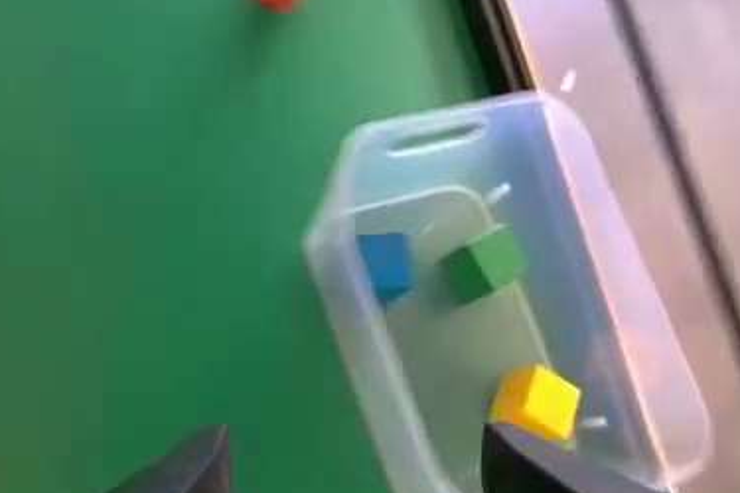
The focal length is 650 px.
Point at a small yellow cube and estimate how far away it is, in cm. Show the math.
Pixel: (535, 401)
Endpoints: (496, 388), (577, 412)
Size in the image = √((577 - 496)² + (412 - 388)²) = 84 px
Real size ≈ 4.3 cm
Depth = focal length · real size / size in the image = 650 · 4.3 / 84 = 33.3 cm
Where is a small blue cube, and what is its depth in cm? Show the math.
Pixel: (385, 265)
Endpoints: (380, 234), (400, 294)
Size in the image = √((400 - 380)² + (294 - 234)²) = 63 px
Real size ≈ 3.2 cm
Depth = focal length · real size / size in the image = 650 · 3.2 / 63 = 33.0 cm
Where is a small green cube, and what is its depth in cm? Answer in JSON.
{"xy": [490, 263], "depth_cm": 34.3}
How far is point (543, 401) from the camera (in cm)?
33.0
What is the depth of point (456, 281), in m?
0.36
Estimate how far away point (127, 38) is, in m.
0.34
